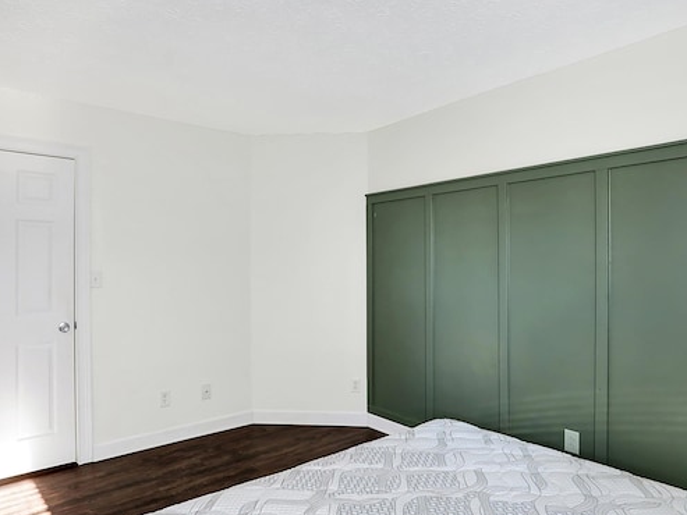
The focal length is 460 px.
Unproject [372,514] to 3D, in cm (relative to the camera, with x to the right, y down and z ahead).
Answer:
(10, 90, 159)

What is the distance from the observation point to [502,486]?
1805 mm

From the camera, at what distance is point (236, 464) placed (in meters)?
3.16

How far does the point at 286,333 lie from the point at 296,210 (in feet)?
3.53

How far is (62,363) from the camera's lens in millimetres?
3187

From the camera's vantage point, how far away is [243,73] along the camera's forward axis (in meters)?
2.77

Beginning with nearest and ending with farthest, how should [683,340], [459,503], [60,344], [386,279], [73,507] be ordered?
1. [459,503]
2. [683,340]
3. [73,507]
4. [60,344]
5. [386,279]

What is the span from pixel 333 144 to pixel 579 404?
107 inches

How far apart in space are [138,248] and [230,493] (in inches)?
90.6

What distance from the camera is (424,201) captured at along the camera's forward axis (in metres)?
3.45

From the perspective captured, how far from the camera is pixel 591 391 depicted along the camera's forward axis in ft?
8.15

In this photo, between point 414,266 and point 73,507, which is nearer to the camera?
point 73,507

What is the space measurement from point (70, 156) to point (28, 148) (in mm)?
236

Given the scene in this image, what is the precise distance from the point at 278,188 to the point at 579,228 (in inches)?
97.3

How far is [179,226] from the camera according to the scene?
3.71 meters

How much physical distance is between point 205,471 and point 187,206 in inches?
78.3

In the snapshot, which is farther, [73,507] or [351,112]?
[351,112]

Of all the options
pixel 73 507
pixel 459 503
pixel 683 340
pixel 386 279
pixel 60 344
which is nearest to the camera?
pixel 459 503

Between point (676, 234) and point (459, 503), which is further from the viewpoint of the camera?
point (676, 234)

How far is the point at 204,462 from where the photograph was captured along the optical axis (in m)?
3.20

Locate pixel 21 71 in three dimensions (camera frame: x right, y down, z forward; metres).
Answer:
(-1.86, -1.07, 2.76)

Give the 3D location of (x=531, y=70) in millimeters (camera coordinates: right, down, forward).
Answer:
(1101, -1093, 2710)

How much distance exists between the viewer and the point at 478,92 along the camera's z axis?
3.07 metres
